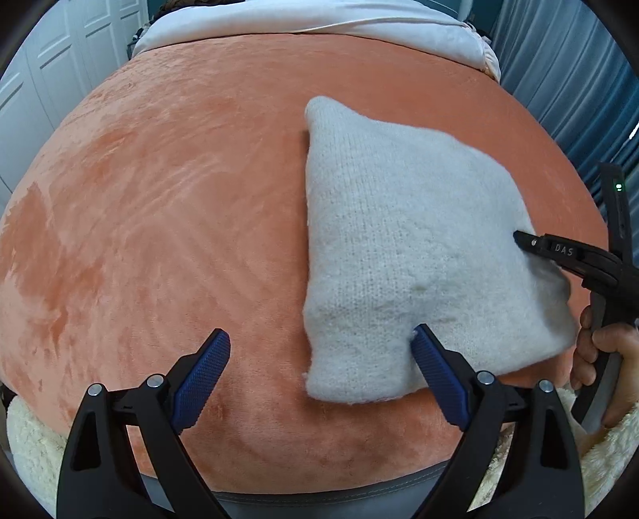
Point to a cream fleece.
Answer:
(31, 446)

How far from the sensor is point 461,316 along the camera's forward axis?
13.3 centimetres

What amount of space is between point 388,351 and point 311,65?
0.49 meters

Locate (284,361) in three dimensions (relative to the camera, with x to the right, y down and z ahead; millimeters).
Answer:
(-23, 66, 151)

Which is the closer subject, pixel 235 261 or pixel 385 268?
pixel 385 268

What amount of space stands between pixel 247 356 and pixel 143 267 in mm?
115

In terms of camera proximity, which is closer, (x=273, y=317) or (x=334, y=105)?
(x=273, y=317)

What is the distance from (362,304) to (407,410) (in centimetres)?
10.0

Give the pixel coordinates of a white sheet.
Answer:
(319,20)

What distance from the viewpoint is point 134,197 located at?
19.4cm

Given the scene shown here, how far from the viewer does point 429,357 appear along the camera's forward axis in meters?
0.10

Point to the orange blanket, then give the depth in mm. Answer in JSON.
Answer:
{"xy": [159, 199], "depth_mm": 197}

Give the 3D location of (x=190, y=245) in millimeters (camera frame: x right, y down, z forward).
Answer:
(-104, -13, 180)

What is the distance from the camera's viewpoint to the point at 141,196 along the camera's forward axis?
196 millimetres

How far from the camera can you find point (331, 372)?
4.49 inches

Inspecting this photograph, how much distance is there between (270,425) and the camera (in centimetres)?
13.1

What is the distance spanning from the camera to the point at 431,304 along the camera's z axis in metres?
0.12

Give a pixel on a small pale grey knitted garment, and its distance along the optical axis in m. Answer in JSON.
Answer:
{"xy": [399, 248], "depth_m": 0.129}

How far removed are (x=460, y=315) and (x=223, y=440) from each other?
174mm

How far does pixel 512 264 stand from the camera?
16.3 centimetres
